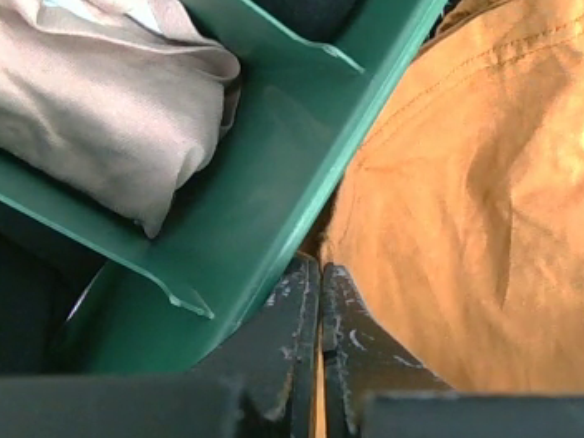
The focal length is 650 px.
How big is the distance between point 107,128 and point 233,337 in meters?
0.076

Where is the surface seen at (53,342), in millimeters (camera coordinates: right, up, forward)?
(-63, -33, 178)

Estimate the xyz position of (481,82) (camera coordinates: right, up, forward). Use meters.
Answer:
(0.066, 0.048, 0.220)

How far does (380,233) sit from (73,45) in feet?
0.386

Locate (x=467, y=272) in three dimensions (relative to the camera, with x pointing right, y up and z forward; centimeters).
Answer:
(6.5, -2.0, 23.8)

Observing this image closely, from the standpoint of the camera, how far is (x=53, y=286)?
6.71 inches

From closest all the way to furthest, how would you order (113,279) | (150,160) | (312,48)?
(312,48), (150,160), (113,279)

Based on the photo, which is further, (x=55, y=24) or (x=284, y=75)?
(x=284, y=75)

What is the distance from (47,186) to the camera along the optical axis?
0.513ft

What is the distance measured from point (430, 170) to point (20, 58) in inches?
5.36

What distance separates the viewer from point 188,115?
16.2 centimetres

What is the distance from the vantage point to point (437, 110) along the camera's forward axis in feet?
0.714

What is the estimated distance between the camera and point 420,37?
0.423ft

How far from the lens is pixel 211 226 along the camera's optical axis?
15.8 cm

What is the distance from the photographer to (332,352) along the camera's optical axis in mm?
93

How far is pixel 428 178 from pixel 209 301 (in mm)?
112

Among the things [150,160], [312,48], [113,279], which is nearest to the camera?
[312,48]

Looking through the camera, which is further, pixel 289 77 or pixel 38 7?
pixel 289 77

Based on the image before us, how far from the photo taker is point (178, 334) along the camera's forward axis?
0.474 ft

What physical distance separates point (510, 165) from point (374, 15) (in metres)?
0.108

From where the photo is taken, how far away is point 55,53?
0.482 ft

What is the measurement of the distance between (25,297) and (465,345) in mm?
157

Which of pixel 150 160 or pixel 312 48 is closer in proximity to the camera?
pixel 312 48
